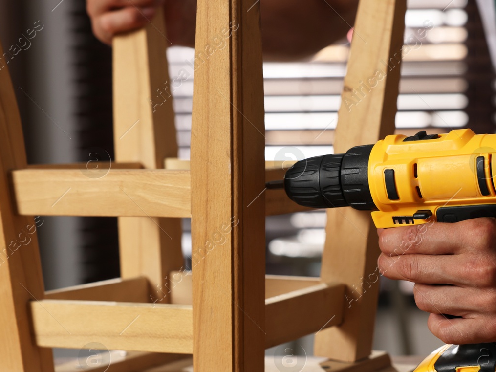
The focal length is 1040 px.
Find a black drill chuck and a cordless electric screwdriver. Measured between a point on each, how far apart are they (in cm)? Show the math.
Black drill chuck: at (332, 180), depth ~ 77.2 cm
Cordless electric screwdriver: at (421, 176), depth ~ 73.6 cm
Gap in the image plane ~ 6.5 cm
Depth gap = 77.2 - 73.6 = 3.6 cm
Straight-line distance = sqrt(gap in the image plane**2 + depth gap**2) = sqrt(6.5**2 + 3.6**2) = 7.4 cm
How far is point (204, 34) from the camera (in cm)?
74.7
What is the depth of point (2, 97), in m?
0.836
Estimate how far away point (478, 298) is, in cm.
75.8
